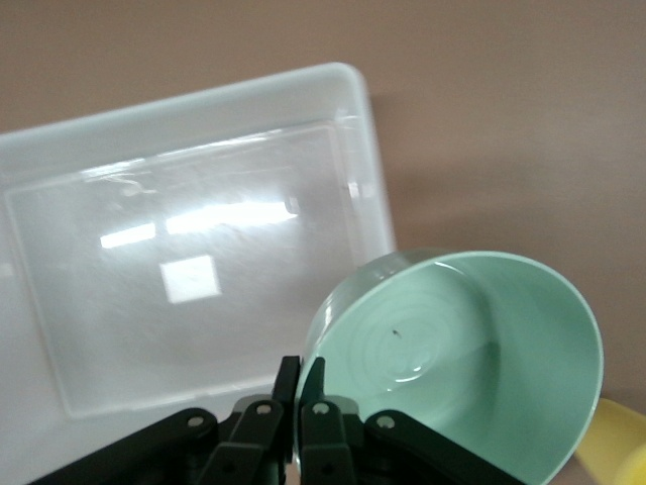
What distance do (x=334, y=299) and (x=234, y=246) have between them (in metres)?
0.206

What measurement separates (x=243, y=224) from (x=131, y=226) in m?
0.098

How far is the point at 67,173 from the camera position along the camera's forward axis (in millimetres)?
331

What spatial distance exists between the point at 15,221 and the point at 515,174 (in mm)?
436

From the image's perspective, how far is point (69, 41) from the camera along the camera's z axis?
0.324 m

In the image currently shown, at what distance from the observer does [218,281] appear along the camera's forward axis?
13.57 inches

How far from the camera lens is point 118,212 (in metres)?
0.337

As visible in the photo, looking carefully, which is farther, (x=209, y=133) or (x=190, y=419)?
(x=209, y=133)

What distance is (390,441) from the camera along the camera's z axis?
10.2cm

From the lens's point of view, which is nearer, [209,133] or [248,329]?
[209,133]

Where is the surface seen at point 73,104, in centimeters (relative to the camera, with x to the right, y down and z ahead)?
(-21.4, -12.1, 32.9)

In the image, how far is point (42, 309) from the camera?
34.5 centimetres

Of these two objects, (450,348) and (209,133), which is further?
(209,133)

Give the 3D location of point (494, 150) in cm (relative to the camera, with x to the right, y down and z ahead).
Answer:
(14.4, -8.3, 33.5)

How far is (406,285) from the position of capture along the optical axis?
184 mm

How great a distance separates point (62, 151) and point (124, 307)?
141mm

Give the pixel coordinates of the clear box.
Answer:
(183,217)

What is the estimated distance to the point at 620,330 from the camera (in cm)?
35.3
